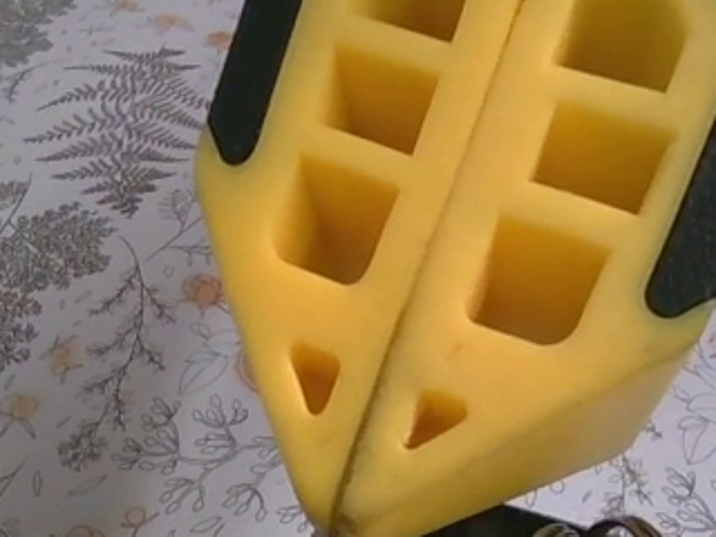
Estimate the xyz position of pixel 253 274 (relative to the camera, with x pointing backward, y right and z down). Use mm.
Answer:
(-83, -10, 1)

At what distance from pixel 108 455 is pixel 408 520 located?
0.268 metres

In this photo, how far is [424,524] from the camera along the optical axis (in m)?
0.084

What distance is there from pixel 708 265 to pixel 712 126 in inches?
0.47

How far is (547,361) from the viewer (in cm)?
7.6

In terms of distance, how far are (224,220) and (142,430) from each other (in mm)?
269

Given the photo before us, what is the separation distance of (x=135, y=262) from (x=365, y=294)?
34.1 cm

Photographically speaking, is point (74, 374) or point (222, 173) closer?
point (222, 173)

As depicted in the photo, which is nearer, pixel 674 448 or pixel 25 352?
pixel 674 448

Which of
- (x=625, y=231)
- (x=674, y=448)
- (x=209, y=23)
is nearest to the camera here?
(x=625, y=231)

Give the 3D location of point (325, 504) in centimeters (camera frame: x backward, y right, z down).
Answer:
(-7.9, -0.3, 2.2)

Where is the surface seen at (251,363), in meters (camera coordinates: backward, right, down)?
(-0.083, -0.010, 0.009)

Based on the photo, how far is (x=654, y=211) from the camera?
0.248 feet

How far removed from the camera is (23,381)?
1.152 feet

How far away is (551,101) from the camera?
79 mm

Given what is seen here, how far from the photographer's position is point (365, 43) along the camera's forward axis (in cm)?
8.3

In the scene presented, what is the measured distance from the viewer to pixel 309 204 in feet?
0.290

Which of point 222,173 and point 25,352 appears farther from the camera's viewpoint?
point 25,352

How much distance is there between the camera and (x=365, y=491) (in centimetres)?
7.8

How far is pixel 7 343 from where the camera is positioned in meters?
0.366

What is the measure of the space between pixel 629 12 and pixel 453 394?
0.039 m

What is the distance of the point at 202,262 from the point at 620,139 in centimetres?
34.2

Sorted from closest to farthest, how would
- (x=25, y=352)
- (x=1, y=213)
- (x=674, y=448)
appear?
(x=674, y=448)
(x=25, y=352)
(x=1, y=213)
